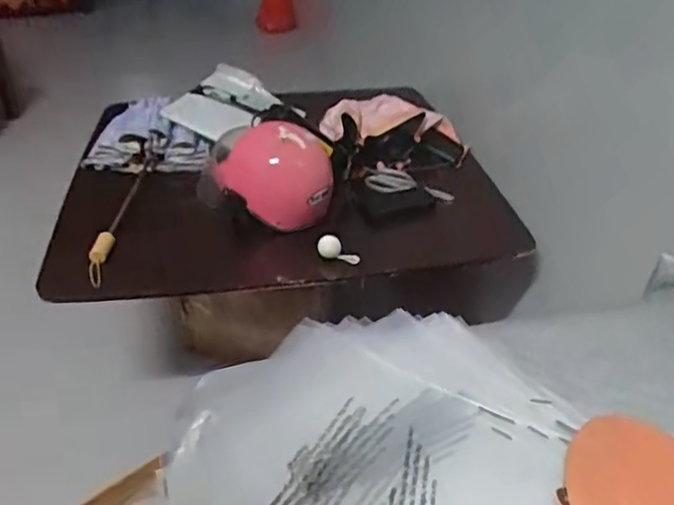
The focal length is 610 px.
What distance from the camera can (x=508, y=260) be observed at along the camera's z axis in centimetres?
125.3

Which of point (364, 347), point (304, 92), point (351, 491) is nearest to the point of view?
point (351, 491)

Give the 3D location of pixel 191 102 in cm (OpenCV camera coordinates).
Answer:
(-43.7, -45.3, 184.6)

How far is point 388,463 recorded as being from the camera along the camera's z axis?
38.8 cm

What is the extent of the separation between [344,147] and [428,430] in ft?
4.007

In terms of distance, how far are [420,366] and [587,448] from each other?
0.124 metres

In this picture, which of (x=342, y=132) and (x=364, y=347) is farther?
(x=342, y=132)

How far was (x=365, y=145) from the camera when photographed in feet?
5.178

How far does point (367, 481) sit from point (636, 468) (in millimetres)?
172

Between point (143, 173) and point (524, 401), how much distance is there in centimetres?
134.4

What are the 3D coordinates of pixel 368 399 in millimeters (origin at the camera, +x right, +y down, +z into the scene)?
(22, 103, 428)

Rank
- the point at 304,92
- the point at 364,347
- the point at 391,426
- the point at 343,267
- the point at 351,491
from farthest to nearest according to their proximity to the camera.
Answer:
the point at 304,92 → the point at 343,267 → the point at 364,347 → the point at 391,426 → the point at 351,491

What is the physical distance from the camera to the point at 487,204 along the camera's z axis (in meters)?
1.542

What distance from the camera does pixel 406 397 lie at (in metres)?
0.435

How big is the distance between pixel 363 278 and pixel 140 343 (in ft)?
1.709

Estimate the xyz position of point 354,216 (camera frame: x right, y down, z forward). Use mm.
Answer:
(40, -85, 1430)

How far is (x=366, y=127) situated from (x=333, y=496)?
1275mm

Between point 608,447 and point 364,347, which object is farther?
point 364,347

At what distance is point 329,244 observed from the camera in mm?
1190

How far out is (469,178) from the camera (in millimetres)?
1578

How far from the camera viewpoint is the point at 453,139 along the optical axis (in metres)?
1.634

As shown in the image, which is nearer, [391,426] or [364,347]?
[391,426]

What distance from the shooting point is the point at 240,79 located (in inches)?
76.94
